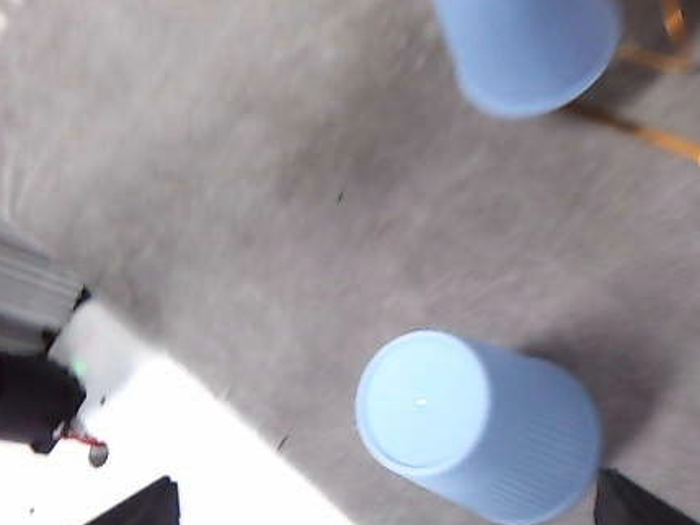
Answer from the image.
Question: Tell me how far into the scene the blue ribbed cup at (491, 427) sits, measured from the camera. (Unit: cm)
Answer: around 26.7 centimeters

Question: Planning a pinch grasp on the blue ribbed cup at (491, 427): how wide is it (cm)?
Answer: around 6.6 centimeters

